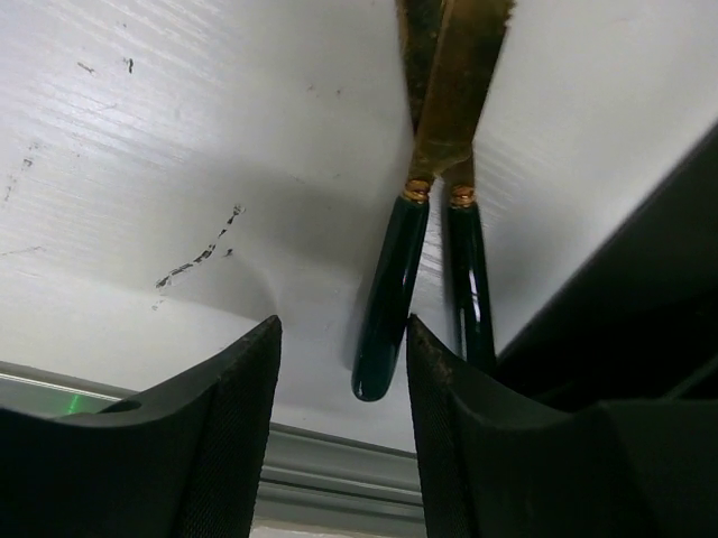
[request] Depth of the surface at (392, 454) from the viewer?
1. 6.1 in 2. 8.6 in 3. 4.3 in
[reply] 2. 8.6 in
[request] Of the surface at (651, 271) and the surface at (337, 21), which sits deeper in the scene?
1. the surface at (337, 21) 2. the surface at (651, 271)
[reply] 2. the surface at (651, 271)
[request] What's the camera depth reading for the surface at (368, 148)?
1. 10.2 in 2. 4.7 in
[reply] 2. 4.7 in
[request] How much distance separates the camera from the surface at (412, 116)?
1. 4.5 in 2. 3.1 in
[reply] 1. 4.5 in
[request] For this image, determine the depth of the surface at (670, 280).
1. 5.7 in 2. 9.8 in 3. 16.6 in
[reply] 1. 5.7 in
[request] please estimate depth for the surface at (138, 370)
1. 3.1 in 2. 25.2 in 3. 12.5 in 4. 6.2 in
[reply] 4. 6.2 in
